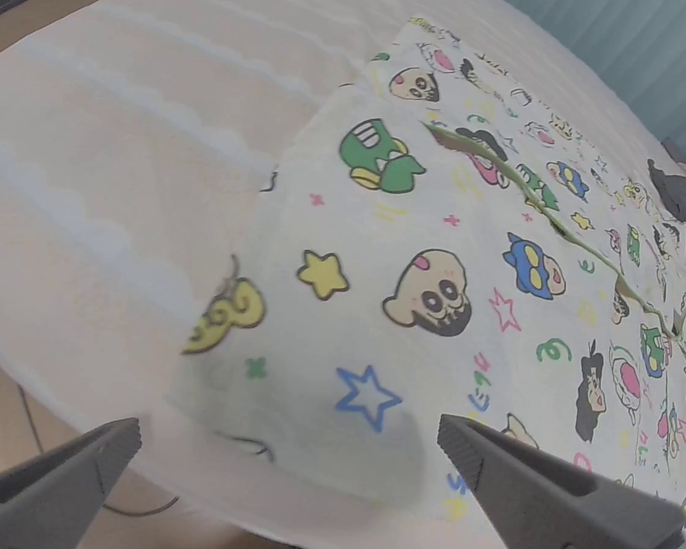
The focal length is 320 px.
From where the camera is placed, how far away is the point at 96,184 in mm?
110

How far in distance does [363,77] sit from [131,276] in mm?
211

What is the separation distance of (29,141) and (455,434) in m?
0.222

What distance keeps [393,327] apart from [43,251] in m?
0.148

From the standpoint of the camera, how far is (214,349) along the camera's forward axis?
10.4cm

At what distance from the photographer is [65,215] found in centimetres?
9.9

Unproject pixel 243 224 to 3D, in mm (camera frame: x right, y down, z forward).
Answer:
(-43, -22, 131)

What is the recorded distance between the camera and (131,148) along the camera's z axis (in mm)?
124

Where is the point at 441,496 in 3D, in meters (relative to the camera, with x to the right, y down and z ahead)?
(0.043, 0.090, 0.113)

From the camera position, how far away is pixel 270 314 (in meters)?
0.117

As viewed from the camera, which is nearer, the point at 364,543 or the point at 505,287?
the point at 364,543

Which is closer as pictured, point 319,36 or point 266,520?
point 266,520

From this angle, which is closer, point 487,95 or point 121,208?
point 121,208

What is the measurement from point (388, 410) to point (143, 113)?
0.187 meters

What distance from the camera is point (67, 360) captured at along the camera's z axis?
0.274ft

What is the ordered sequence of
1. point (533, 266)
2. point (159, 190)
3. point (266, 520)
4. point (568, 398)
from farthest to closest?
1. point (533, 266)
2. point (568, 398)
3. point (159, 190)
4. point (266, 520)

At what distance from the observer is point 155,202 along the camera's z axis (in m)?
0.118

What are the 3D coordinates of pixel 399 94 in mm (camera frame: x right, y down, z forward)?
(45, -131, 215)

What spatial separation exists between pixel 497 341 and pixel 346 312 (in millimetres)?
79

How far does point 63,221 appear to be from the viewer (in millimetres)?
98

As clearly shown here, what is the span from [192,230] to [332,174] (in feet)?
0.239

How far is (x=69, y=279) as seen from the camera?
0.092 m

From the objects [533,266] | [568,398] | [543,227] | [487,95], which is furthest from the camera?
[487,95]
